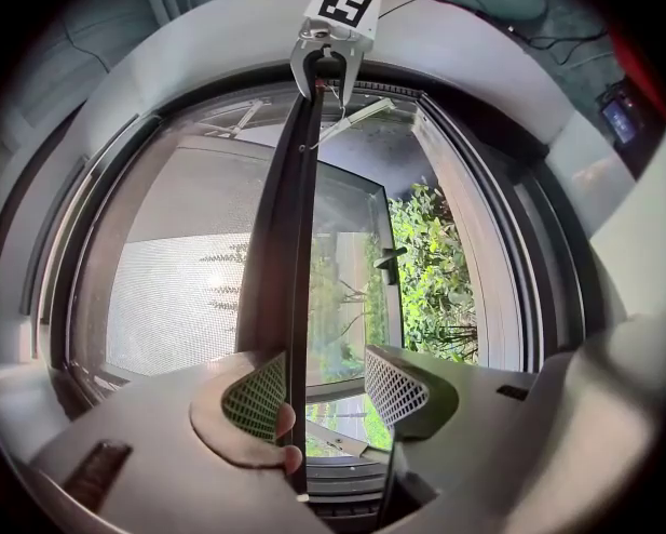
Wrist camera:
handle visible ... True
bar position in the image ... (295, 261)
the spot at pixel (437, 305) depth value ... 0.45 m
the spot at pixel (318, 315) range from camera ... 0.40 m
